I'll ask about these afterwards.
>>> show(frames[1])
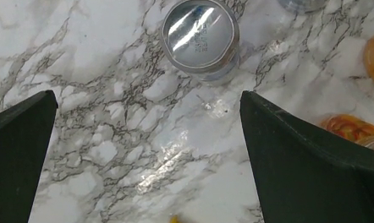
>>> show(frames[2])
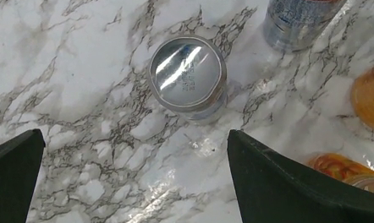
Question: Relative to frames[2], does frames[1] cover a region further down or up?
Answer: down

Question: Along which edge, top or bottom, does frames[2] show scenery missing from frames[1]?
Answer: top

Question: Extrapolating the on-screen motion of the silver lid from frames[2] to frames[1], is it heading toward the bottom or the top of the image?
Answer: the top

